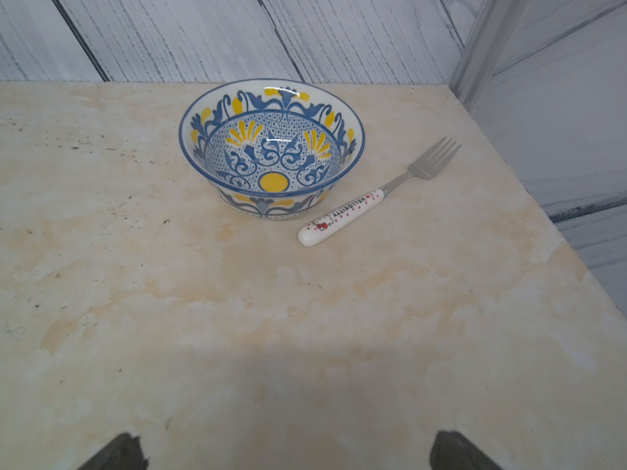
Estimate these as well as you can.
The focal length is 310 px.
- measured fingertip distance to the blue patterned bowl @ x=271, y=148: 192 mm.
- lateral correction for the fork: Right.
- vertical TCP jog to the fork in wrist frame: Up: 21 mm.
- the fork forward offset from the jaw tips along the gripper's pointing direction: 159 mm.
